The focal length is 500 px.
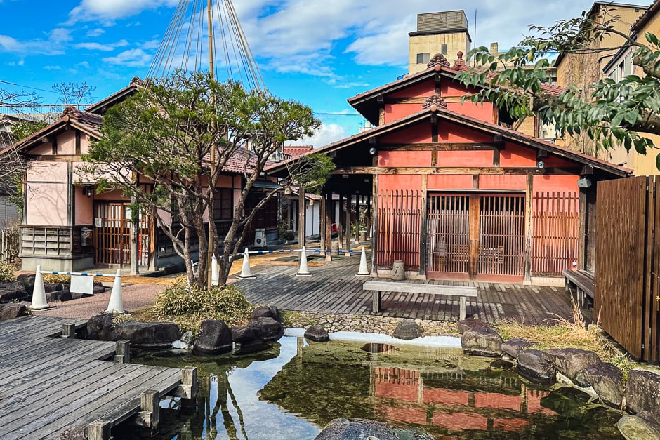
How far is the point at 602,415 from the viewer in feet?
20.8

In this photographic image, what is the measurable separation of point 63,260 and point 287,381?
10921mm

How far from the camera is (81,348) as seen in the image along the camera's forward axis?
298 inches

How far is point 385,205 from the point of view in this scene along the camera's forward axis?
1398cm

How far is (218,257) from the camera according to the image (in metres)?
10.1

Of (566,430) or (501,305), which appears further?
(501,305)

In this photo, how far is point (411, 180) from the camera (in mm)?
13950

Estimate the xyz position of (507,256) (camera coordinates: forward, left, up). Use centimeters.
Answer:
(1363, -473, -97)

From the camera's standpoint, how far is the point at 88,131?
47.2 ft

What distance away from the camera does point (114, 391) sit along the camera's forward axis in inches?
234

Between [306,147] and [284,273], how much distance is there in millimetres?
25885

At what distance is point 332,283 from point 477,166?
16.4ft

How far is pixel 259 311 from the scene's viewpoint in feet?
31.6

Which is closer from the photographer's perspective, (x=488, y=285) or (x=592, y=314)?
(x=592, y=314)

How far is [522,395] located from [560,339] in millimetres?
1869

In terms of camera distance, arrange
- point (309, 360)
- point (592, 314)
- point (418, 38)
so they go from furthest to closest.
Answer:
point (418, 38)
point (592, 314)
point (309, 360)

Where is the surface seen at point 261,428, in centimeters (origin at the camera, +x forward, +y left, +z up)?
(589, 82, -247)

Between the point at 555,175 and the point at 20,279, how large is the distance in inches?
567

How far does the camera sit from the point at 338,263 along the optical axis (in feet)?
58.6

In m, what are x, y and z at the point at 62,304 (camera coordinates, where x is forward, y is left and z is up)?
(11.09, 6.16, -1.94)

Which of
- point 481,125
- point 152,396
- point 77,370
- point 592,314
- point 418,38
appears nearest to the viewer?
point 152,396

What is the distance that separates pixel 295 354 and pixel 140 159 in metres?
4.71

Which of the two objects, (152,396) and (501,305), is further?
(501,305)
